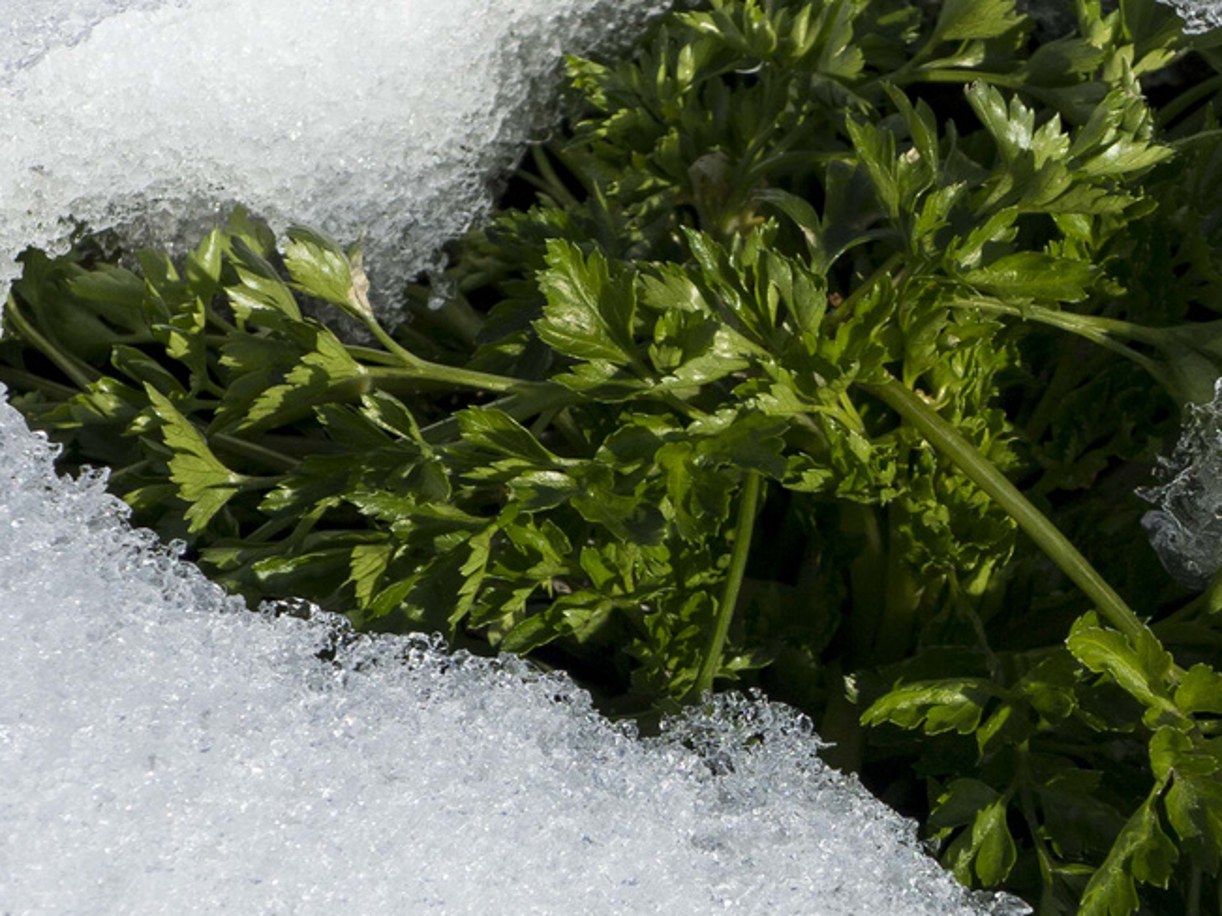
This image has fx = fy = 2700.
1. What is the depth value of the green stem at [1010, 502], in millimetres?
Approximately 500mm.
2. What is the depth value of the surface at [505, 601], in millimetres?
Approximately 516mm.
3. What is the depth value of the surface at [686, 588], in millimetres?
Approximately 521mm.
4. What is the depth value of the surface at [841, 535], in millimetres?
Approximately 556mm.
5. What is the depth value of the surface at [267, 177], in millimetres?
Approximately 534mm.
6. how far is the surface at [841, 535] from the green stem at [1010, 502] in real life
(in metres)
Somewhere around 0.065m.
